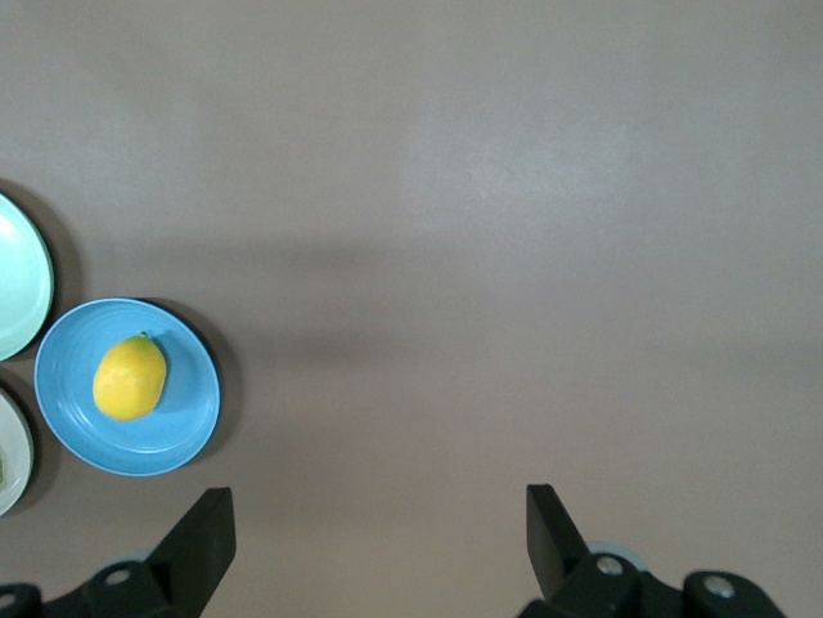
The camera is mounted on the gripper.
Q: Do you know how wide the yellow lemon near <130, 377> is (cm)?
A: 6.3 cm
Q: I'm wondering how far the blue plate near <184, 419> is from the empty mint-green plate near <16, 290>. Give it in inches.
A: 8.6 in
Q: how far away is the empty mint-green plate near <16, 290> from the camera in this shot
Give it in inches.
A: 20.4 in
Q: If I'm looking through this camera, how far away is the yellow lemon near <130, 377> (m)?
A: 0.478 m
